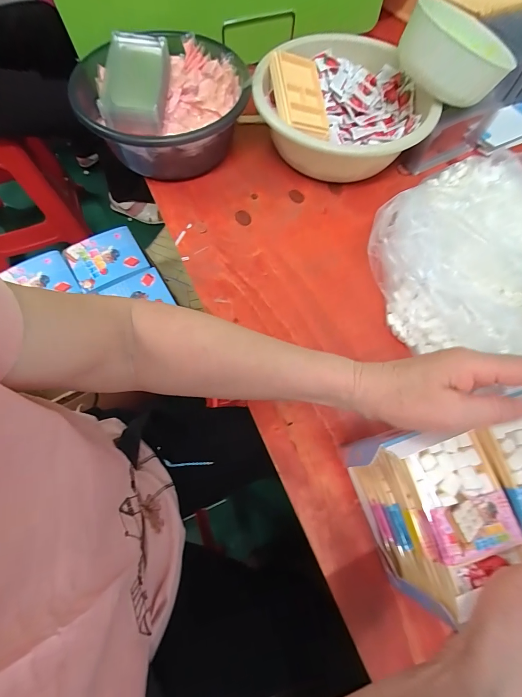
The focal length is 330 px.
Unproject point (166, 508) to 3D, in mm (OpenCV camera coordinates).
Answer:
(-113, 191, 401)

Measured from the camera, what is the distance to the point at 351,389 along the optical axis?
263 mm

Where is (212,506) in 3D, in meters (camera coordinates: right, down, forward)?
(-0.143, 0.460, 0.979)

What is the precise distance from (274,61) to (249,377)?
1.719 feet

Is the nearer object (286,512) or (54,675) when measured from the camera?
(54,675)

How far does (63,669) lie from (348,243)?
520 mm

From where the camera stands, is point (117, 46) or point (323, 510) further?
point (117, 46)

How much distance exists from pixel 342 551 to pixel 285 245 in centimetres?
40.4

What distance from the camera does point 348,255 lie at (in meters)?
0.494

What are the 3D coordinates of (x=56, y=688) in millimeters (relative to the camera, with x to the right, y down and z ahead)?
(-112, 186, 186)

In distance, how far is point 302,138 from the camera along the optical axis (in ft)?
1.535

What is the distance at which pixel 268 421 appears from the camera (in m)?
0.414

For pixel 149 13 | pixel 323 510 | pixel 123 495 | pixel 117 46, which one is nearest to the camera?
pixel 123 495

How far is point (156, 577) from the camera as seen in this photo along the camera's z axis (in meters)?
0.358

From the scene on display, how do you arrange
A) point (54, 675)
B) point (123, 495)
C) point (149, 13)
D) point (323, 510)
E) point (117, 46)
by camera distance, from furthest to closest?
point (117, 46)
point (149, 13)
point (323, 510)
point (123, 495)
point (54, 675)

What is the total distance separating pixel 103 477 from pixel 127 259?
64.9 centimetres

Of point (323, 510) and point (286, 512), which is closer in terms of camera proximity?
point (323, 510)

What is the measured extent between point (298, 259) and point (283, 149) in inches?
7.29

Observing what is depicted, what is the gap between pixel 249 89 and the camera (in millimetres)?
484

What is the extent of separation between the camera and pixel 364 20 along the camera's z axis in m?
0.692

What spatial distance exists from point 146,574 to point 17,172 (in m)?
1.094

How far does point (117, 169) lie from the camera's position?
1328 mm

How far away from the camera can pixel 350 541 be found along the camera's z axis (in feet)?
1.204
